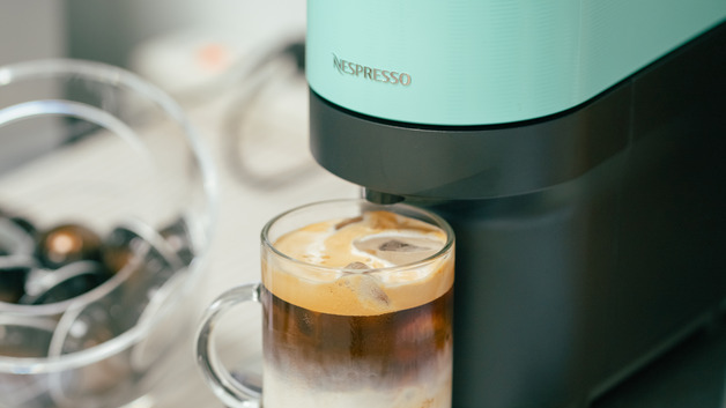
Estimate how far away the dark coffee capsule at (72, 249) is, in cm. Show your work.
Opposite edges: (34, 254), (101, 241)
Physical span ≈ 3.4 cm
Apparent span = √((101 - 34)² + (254 - 241)²) = 68 px
Focal length ≈ 2240 px
Distance from the camera = focal length × physical span / apparent span = 2240 × 3.4 / 68 = 112.0 cm
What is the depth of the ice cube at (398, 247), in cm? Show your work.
Opposite edges: (353, 245), (444, 245)
Physical span ≈ 3.7 cm
Apparent span = 444 - 353 = 91 px
Distance from the camera = focal length × physical span / apparent span = 2240 × 3.7 / 91 = 91.1 cm
